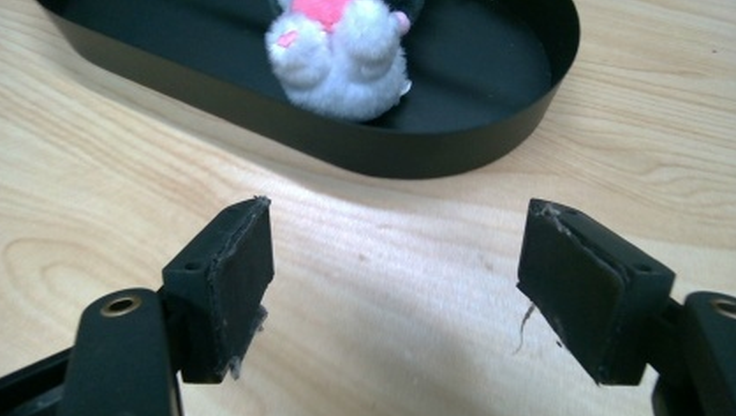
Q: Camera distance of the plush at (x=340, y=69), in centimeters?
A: about 14.6 cm
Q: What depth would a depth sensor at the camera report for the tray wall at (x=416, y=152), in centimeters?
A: about 14.8 cm
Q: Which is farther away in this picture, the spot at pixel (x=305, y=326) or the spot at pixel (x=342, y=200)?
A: the spot at pixel (x=342, y=200)
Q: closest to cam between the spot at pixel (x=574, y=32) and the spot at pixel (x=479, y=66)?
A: the spot at pixel (x=574, y=32)
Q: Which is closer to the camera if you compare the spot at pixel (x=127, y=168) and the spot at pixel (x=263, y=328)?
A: the spot at pixel (x=263, y=328)
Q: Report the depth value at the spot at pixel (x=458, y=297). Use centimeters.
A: about 13.9 cm
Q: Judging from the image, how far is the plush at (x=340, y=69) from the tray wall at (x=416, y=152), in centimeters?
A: about 4.3 cm
